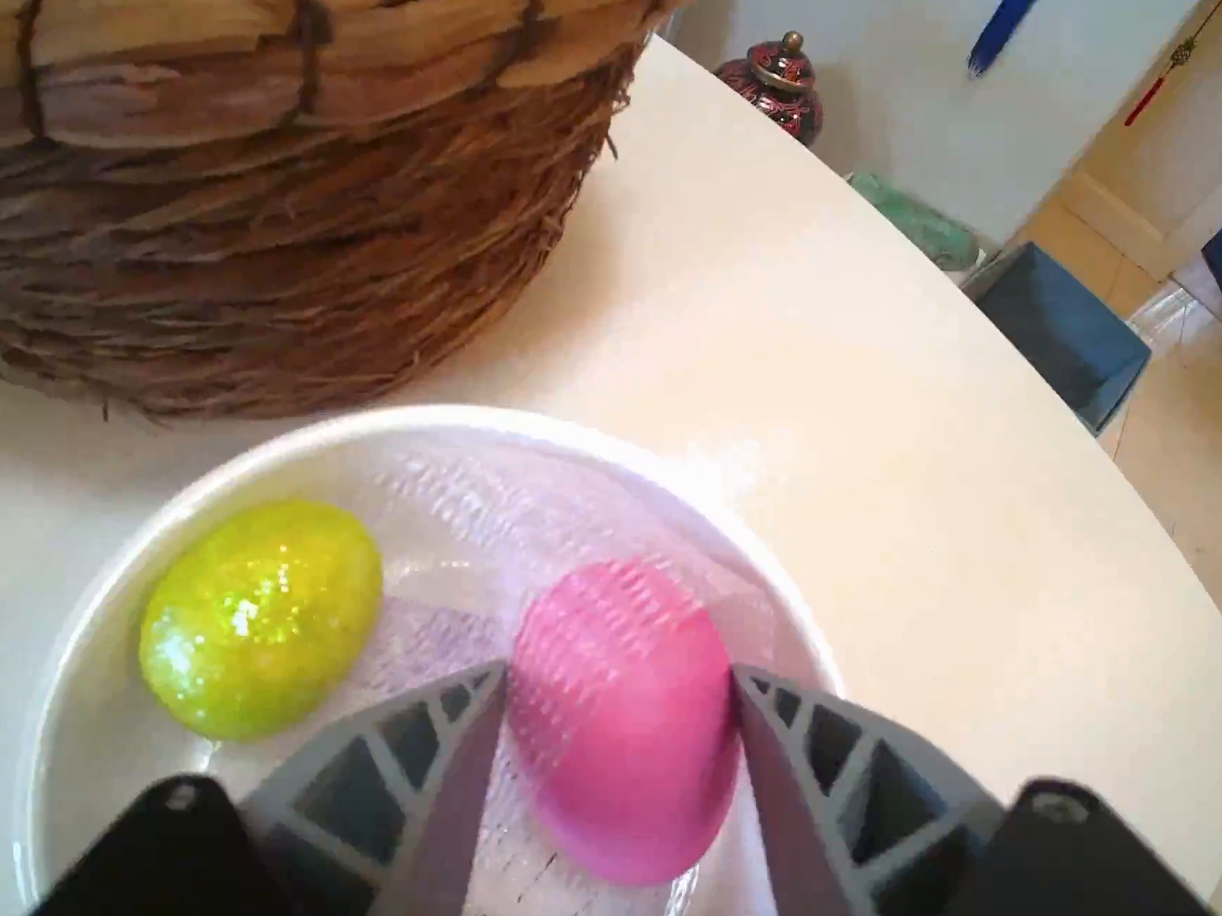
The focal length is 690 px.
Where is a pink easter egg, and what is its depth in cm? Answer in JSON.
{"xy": [621, 722], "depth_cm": 11.1}
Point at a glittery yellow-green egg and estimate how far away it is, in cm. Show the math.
Pixel: (258, 619)
Endpoints: (171, 711), (354, 517)
Apparent span = sqrt((354 - 171)^2 + (711 - 517)^2) = 267 px
Real span: about 4.4 cm
Depth = focal length * real span / apparent span = 690 * 4.4 / 267 = 11.4 cm
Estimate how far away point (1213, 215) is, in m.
1.85
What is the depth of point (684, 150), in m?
0.30
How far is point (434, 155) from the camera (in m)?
0.13
